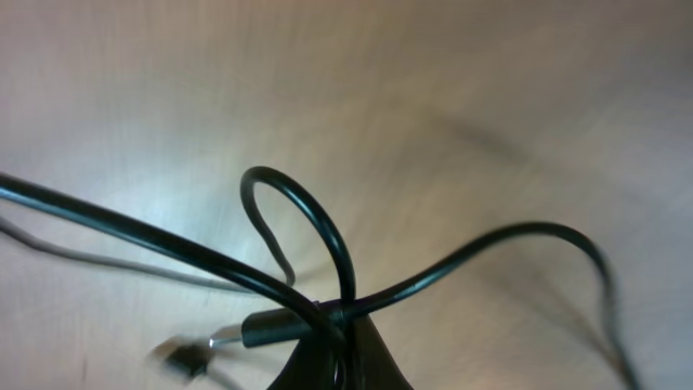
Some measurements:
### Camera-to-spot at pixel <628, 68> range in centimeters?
Looks like 13.9 centimetres.

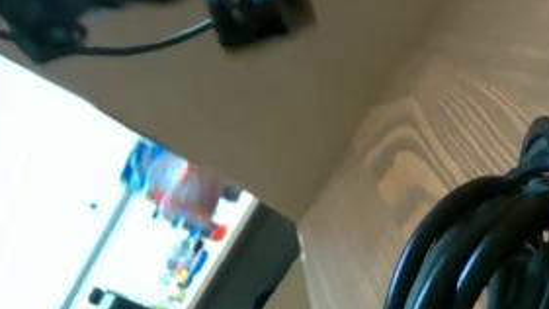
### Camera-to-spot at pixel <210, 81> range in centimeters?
Looks like 85.5 centimetres.

